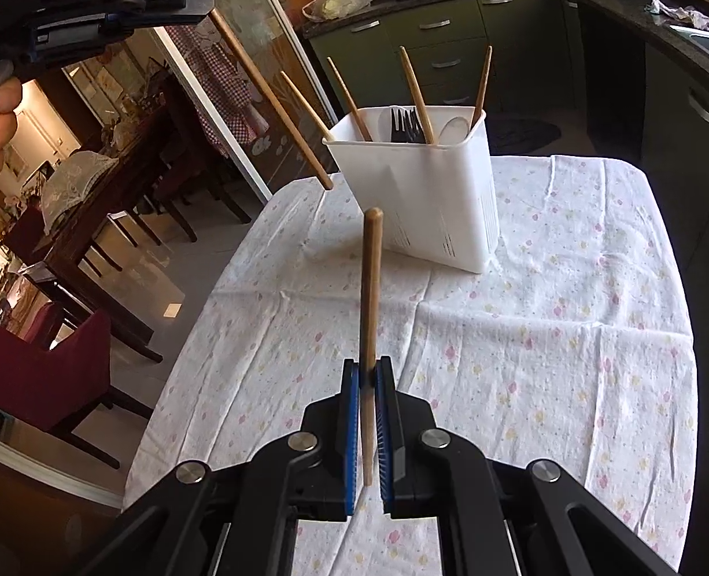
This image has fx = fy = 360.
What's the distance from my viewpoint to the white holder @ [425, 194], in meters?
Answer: approximately 0.294 m
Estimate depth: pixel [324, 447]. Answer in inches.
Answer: approximately 3.0 in
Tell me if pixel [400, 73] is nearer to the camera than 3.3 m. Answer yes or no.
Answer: yes
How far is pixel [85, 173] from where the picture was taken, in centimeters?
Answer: approximately 148.8 cm
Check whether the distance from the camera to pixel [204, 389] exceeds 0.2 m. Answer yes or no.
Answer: yes
